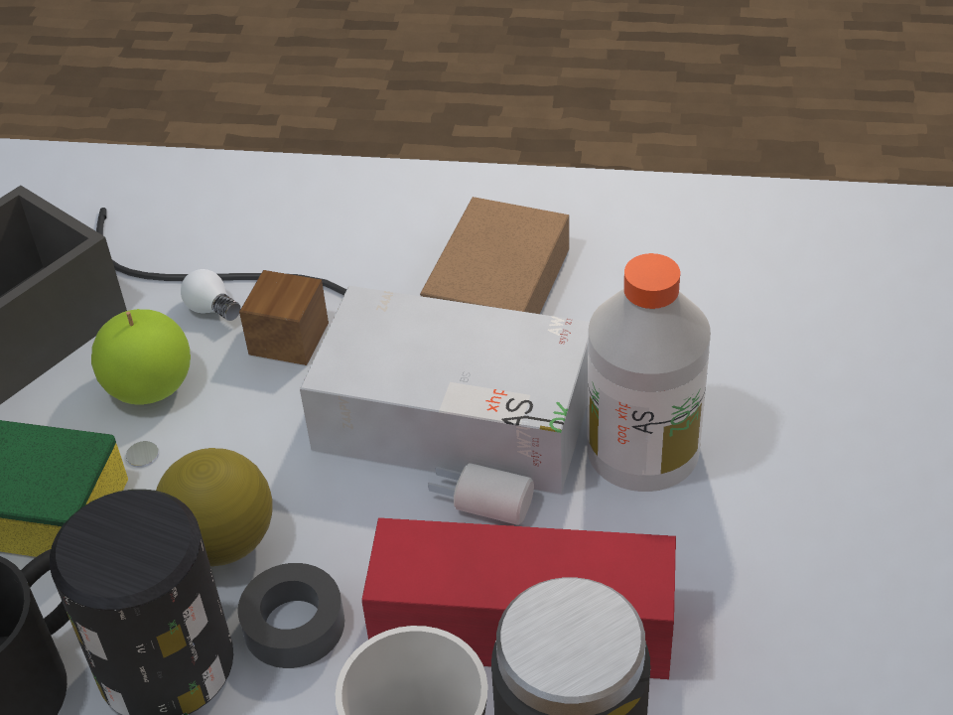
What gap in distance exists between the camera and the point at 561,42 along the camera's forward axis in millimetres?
2438

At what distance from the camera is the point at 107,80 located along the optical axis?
7.937 ft

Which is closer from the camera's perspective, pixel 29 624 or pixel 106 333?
pixel 29 624

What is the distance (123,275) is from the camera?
40.65 inches

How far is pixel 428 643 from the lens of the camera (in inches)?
27.70

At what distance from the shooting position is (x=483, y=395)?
86.0 cm

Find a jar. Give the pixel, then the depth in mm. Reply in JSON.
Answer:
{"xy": [570, 652], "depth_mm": 622}

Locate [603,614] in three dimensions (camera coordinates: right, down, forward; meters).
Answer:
(0.054, 0.110, 0.635)

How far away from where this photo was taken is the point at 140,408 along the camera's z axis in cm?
94.2

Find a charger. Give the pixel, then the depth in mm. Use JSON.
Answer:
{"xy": [487, 493], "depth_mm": 854}

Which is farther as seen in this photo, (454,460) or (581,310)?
(581,310)

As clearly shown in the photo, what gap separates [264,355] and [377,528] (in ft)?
0.693

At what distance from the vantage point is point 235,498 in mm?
812

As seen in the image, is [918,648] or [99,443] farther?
[99,443]

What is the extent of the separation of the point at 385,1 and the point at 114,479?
1.807 meters

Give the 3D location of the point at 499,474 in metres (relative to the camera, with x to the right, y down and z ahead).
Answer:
(0.014, 0.068, 0.863)

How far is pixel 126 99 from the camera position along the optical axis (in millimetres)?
2380

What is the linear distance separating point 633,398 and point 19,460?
1.171 feet

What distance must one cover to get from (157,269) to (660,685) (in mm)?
470
